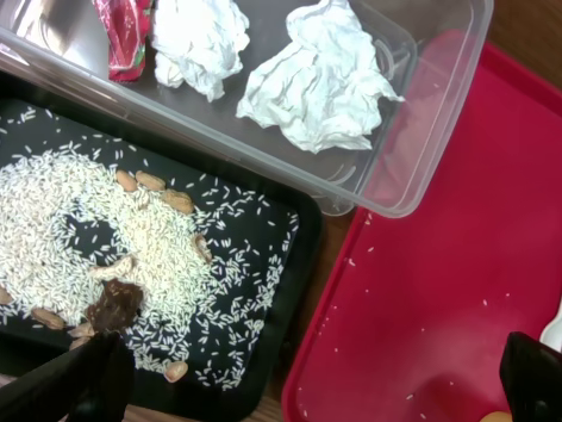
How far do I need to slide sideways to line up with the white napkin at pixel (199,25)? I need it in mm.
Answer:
About 93 millimetres to the left, I think.
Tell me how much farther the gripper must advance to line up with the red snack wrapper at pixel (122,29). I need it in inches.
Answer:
10.0 inches in the pointing direction.
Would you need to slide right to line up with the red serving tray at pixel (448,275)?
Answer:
yep
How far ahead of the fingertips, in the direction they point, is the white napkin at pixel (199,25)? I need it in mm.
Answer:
Something like 267 millimetres.
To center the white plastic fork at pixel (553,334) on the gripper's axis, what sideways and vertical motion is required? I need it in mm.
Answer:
It's 248 millimetres to the right and 217 millimetres down in the gripper's frame.
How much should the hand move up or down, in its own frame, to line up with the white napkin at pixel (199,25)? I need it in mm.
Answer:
The up/down move of the end effector in its own frame that lines it up with the white napkin at pixel (199,25) is 73 millimetres up.
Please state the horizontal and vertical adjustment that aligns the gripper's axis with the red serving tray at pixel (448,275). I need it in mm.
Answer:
The in-plane displacement from the gripper axis to the red serving tray at pixel (448,275) amounts to 129 millimetres to the right and 148 millimetres down.
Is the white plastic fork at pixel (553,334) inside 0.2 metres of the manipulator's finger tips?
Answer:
nope
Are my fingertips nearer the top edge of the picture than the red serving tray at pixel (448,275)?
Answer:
Nope.
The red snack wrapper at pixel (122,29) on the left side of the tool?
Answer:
yep
